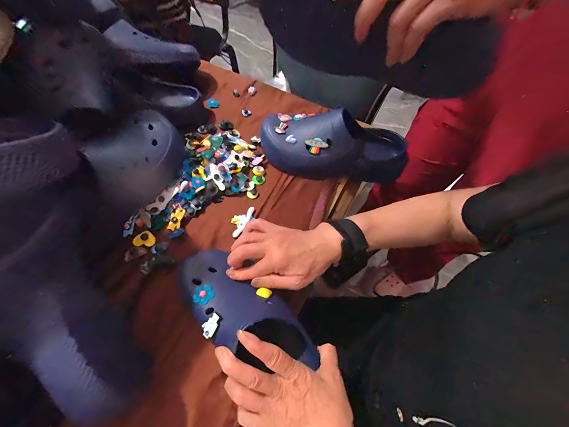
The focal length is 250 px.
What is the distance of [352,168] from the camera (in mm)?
484

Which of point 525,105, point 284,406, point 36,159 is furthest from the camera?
point 525,105

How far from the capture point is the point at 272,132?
0.488 meters

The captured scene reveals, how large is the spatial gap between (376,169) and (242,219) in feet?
0.898

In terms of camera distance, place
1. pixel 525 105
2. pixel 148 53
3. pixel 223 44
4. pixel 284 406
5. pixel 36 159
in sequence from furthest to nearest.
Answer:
1. pixel 223 44
2. pixel 148 53
3. pixel 525 105
4. pixel 36 159
5. pixel 284 406

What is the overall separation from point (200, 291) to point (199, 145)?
0.979 ft

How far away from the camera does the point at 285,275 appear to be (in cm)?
31.7

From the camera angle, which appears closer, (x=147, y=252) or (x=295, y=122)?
(x=147, y=252)

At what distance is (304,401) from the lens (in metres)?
0.261

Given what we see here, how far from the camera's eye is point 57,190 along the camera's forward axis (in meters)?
0.353

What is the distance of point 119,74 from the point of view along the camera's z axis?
18.54 inches

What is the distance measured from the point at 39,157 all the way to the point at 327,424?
0.475 meters

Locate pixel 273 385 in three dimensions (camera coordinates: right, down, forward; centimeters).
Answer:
(-1.2, 18.1, 26.5)

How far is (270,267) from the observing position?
315 mm

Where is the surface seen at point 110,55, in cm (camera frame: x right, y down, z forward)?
(-32.0, -29.0, 46.3)

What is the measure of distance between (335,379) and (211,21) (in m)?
1.297

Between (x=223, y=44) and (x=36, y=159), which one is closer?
(x=36, y=159)

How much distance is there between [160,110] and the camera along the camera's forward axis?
51.3 cm

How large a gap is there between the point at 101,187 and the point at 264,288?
0.297 metres

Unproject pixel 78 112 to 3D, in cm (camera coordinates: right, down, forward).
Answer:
(-30.9, -15.1, 37.7)

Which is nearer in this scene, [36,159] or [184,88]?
[36,159]

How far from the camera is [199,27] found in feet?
3.382

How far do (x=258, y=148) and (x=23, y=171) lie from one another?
362 mm
